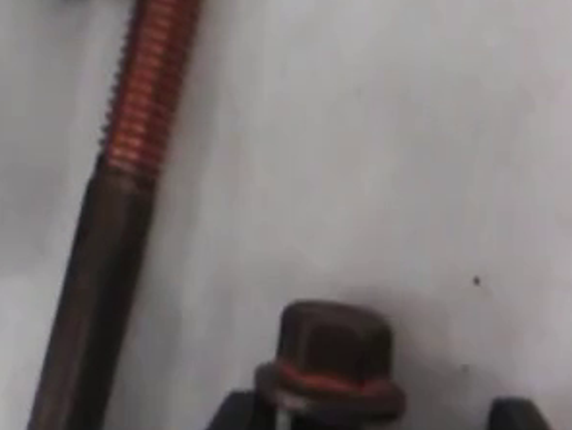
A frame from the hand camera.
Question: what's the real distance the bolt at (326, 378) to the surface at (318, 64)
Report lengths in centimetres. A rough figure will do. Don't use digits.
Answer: Four centimetres.

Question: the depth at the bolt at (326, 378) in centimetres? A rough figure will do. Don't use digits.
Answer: Eleven centimetres.

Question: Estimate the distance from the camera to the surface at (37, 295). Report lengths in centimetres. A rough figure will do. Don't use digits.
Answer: Thirteen centimetres.

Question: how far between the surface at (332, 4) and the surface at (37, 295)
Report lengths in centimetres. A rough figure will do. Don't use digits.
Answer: Five centimetres.

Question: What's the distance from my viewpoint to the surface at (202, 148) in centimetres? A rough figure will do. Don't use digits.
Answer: Twelve centimetres.

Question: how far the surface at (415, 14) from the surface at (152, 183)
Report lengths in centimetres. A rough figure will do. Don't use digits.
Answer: Four centimetres.

